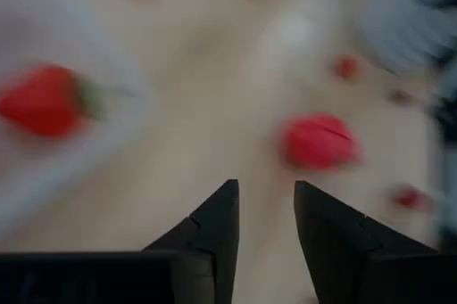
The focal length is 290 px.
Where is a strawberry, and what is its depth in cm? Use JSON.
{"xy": [38, 103], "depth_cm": 13.5}
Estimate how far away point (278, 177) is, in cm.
24.2
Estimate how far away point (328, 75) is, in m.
0.347
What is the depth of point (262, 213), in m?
0.220
